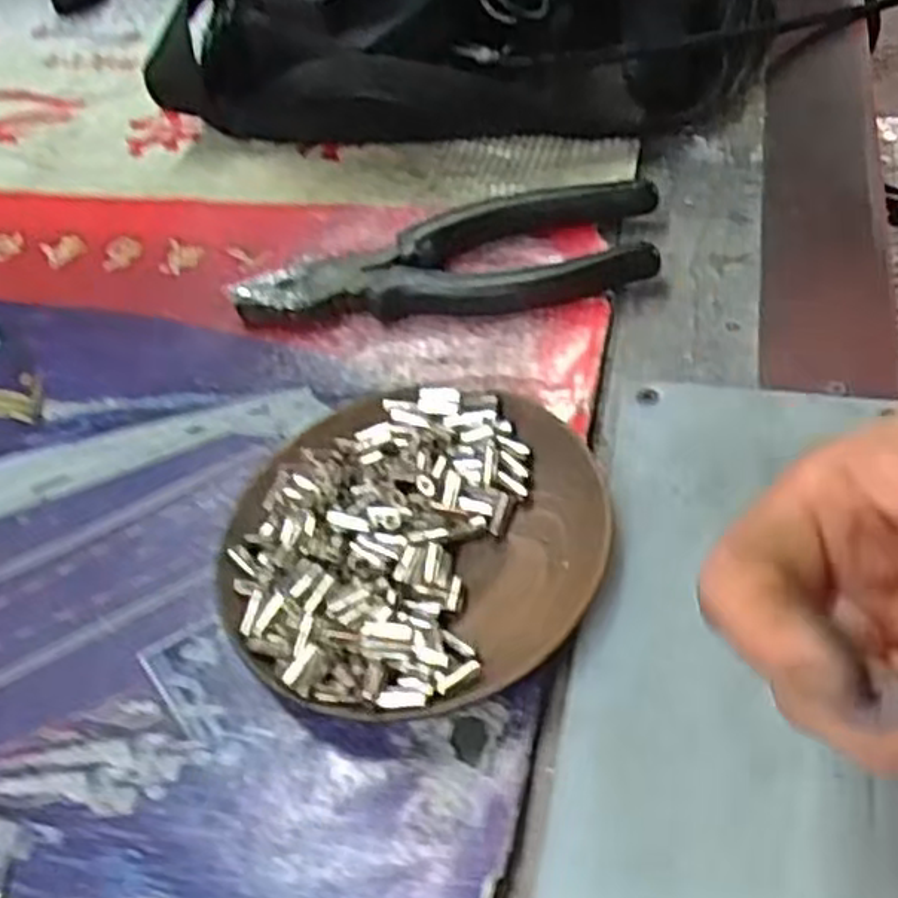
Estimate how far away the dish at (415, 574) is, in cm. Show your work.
Edge pixels: (221, 552), (611, 552)
Actual size across the view ~ 12.0 cm
Size in the image = 611 - 221 = 390 px
Focal length ~ 950 px
Depth = focal length * actual size / size in the image = 950 * 12.0 / 390 = 29.2 cm
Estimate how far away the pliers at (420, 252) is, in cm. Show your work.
Edge pixels: (231, 292), (657, 206)
Actual size across the view ~ 16.9 cm
Size in the image = sqrt((657 - 231)**2 + (292 - 206)**2) = 435 px
Depth = focal length * actual size / size in the image = 950 * 16.9 / 435 = 36.9 cm
